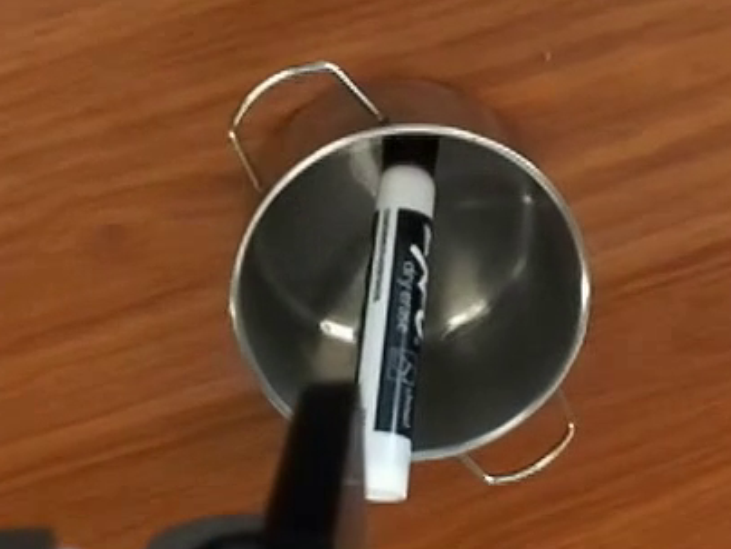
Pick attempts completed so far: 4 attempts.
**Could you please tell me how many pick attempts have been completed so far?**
4 attempts

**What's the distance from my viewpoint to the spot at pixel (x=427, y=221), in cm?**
It's 38.3 cm away.

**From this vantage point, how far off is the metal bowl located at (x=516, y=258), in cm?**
The camera is 41.6 cm from the metal bowl located at (x=516, y=258).

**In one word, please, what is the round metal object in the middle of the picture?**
Pot

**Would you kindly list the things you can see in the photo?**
A dry-erase marker, a metal pot with two wire handles, a wooden surface and part of a dark gripper are in view.

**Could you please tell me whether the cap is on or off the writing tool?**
The cap is on.

